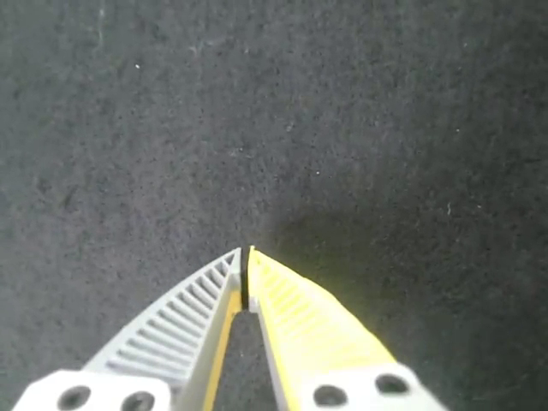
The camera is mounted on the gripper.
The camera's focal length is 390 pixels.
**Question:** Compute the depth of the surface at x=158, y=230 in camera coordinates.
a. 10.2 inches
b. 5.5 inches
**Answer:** b. 5.5 inches

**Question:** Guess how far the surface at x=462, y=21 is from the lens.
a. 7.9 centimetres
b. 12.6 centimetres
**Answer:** b. 12.6 centimetres

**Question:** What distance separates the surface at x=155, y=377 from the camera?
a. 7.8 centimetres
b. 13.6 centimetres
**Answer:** a. 7.8 centimetres

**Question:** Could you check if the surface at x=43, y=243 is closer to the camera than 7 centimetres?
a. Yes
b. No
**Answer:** b. No

